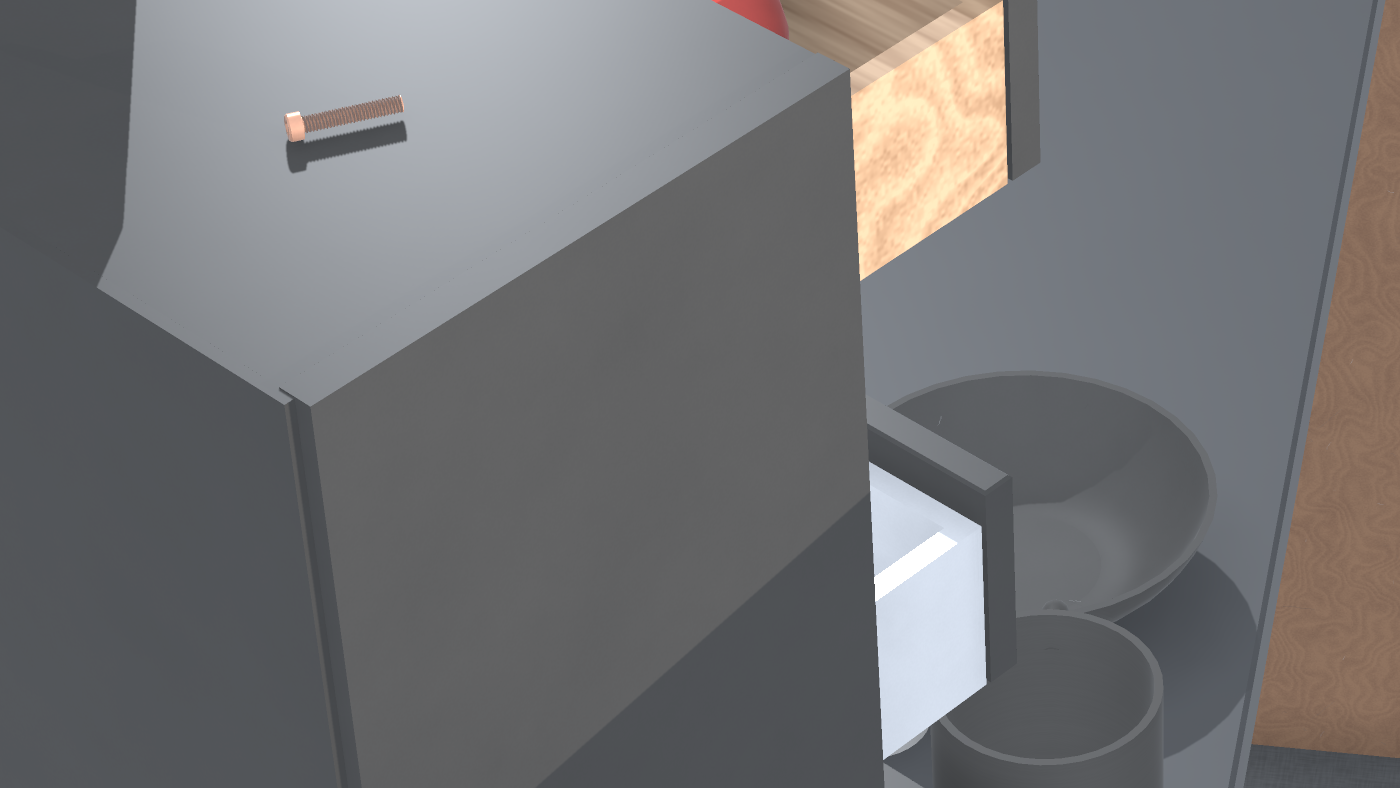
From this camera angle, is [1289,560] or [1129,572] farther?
[1289,560]

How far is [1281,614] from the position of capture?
2.725 meters

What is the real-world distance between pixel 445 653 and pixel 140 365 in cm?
11.3

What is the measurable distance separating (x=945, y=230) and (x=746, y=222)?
0.745 m

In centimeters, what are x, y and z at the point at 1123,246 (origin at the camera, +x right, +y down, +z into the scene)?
(17.4, -6.0, 208.7)

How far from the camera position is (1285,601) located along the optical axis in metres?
2.718

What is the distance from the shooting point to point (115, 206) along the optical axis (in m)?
1.339

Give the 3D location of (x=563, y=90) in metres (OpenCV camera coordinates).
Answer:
(-0.037, -0.082, 1.369)

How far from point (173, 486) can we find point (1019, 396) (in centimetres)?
68.0

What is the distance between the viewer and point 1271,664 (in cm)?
274.8

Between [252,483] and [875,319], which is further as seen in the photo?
[875,319]

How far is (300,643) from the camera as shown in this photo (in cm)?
132.4

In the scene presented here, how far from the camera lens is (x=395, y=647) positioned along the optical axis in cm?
133.1

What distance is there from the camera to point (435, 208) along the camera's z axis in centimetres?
133.0

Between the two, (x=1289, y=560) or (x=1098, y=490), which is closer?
(x=1098, y=490)

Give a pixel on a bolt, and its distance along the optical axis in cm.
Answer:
(339,116), 135.6 cm

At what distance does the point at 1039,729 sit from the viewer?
5.878 ft

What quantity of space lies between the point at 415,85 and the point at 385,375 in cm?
12.2
